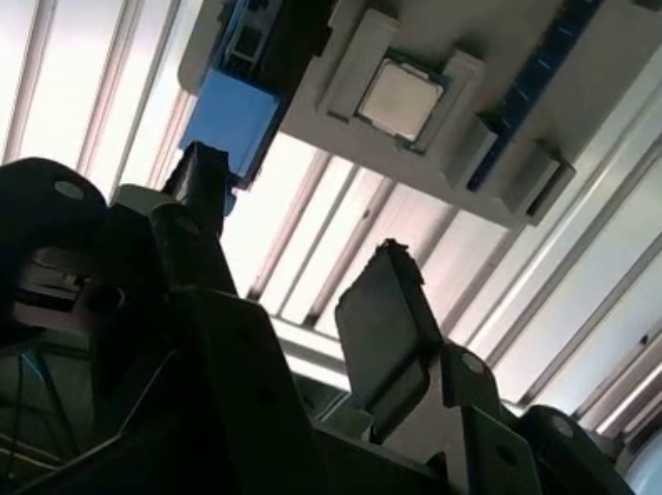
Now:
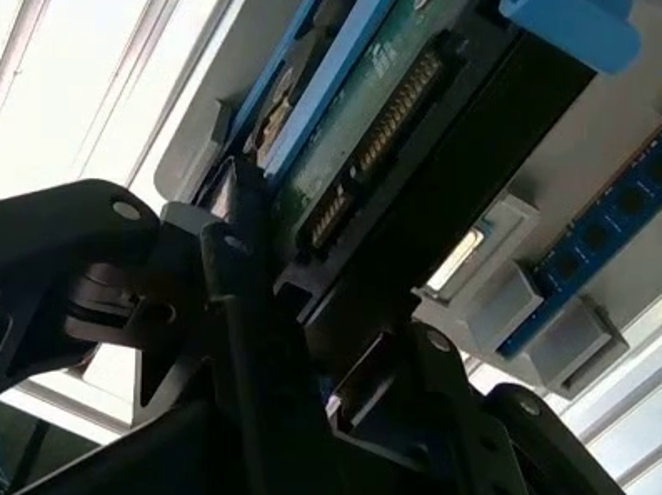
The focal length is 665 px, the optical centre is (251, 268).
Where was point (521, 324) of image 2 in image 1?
[482, 160]
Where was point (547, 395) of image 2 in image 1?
[528, 238]
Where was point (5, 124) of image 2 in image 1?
[52, 53]
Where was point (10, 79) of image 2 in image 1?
[52, 15]
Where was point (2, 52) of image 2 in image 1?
out of view
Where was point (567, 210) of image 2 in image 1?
[510, 62]
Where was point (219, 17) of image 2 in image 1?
out of view
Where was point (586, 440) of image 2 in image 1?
[569, 278]
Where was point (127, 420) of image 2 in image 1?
hidden
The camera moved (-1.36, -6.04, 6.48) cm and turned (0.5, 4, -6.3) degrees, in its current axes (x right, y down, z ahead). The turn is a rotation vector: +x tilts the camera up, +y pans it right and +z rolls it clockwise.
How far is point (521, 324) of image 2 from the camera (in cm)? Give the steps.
In image 1: (482, 160)
Lens distortion: small
Corrected for the turn = (482, 160) rotated by (-0.5, -4, 6.3) degrees = (441, 191)
Disparity in y = 191 − 324 = -133 px
Pixels from centre = 191 − 268 = -77 px
Depth = (focal length × move down − pixels from centre × move ahead) / disparity = (665 × (-6.04) − (-77) × 6.48) / (-133) = (-4016.6 − (-498.96)) / (-133) = -3517.64 / (-133) = 26.4 cm
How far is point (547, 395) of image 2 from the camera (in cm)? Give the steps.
In image 1: (528, 238)
Lens distortion: small
Corrected for the turn = (528, 238) rotated by (-0.5, -4, 6.3) degrees = (476, 272)
Disparity in y = 272 − 395 = -123 px
Pixels from centre = 272 − 268 = 4 px
Depth = (focal length × move down − pixels from centre × move ahead) / disparity = (665 × (-6.04) − 4 × 6.48) / (-123) = (-4016.6 − 25.92) / (-123) = -4042.52 / (-123) = 32.9 cm
